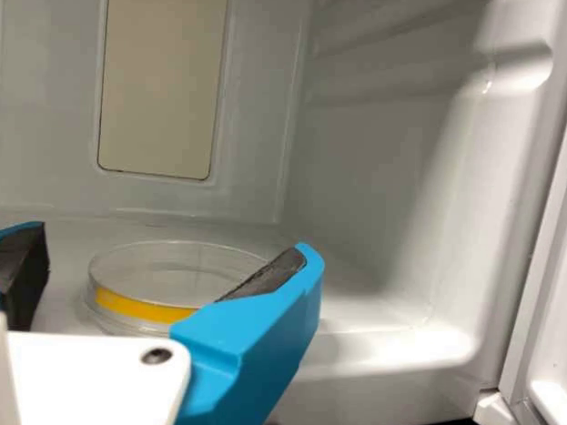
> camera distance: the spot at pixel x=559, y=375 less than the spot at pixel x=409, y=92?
Yes.
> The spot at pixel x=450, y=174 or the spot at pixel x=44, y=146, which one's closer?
spot at pixel x=450, y=174
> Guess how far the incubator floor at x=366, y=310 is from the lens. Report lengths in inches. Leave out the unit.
8.4
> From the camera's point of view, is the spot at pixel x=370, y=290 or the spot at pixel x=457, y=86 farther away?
spot at pixel x=370, y=290
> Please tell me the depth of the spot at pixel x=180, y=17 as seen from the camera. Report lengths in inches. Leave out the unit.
13.5
